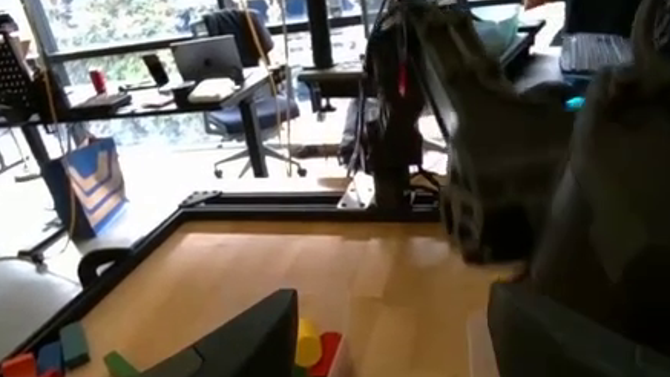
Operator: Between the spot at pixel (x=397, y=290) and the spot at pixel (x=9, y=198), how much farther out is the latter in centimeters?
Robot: approx. 308 centimeters
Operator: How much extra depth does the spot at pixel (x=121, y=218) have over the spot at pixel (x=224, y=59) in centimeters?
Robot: approx. 77 centimeters
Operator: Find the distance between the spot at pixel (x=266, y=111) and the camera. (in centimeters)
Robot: approx. 284 centimeters
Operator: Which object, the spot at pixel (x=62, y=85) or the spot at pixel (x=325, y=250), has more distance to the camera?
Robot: the spot at pixel (x=62, y=85)
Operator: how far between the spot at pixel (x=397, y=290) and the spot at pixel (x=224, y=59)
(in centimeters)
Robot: approx. 199 centimeters
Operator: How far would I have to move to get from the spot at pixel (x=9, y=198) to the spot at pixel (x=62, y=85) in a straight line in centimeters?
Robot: approx. 192 centimeters
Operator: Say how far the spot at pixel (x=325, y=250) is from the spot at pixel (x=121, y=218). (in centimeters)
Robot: approx. 276 centimeters
